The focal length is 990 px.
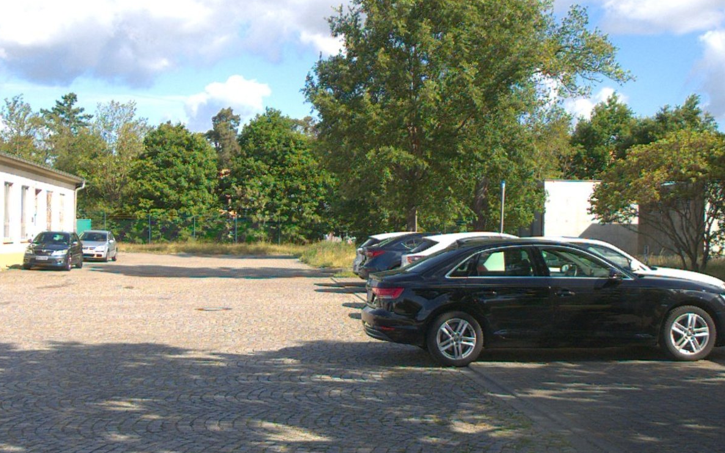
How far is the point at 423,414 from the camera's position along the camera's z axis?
8943mm

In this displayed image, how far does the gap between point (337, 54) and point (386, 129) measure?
4071 millimetres

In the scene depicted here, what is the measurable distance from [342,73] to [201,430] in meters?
25.0

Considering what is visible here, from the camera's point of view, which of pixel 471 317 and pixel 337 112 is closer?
pixel 471 317

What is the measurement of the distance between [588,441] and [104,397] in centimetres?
491

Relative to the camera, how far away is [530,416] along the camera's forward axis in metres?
8.77

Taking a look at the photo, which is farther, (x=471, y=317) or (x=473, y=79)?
(x=473, y=79)

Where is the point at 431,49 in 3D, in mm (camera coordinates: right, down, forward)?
(2063, -5143, 30243)

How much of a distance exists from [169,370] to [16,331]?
632 centimetres

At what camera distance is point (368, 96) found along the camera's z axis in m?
34.6

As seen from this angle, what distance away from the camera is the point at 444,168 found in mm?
34426

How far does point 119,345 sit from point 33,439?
7.54 metres

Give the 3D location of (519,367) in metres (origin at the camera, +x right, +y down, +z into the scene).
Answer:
(1.86, 1.60, 11.86)

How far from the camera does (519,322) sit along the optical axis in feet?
38.9

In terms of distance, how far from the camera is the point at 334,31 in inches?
1304

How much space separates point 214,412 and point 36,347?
704 cm

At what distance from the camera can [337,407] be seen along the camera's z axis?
9292mm

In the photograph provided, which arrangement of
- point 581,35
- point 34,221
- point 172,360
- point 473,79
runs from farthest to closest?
point 581,35 > point 34,221 > point 473,79 > point 172,360

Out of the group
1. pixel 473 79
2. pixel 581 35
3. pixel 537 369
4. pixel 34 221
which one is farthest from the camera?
pixel 581 35

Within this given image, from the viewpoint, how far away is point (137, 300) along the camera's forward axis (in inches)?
962

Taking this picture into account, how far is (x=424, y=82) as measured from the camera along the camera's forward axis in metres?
31.1

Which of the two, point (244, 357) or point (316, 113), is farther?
point (316, 113)

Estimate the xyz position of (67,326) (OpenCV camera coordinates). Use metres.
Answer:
(-5.42, 1.76, 17.82)
